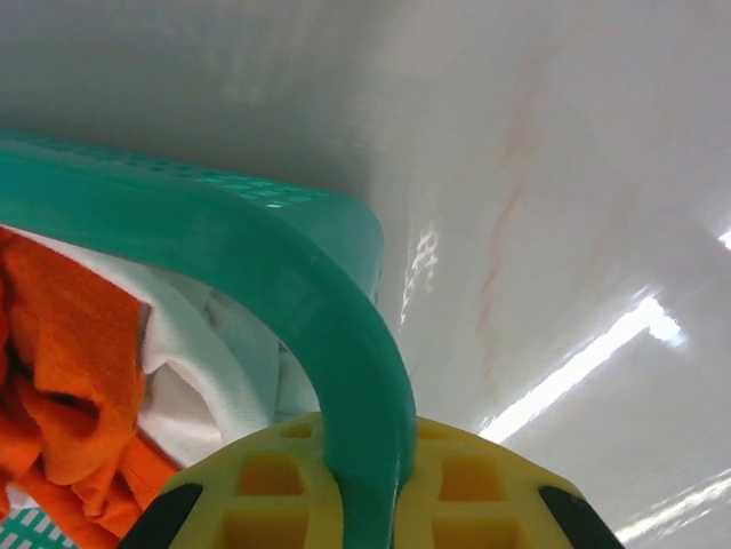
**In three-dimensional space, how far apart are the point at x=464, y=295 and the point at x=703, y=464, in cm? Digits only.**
12.9

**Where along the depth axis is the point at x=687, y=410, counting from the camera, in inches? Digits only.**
7.3

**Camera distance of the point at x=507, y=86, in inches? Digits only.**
6.0

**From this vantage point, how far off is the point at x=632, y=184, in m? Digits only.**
0.154

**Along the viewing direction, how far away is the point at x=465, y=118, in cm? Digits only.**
16.0

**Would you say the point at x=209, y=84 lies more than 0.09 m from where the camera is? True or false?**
True

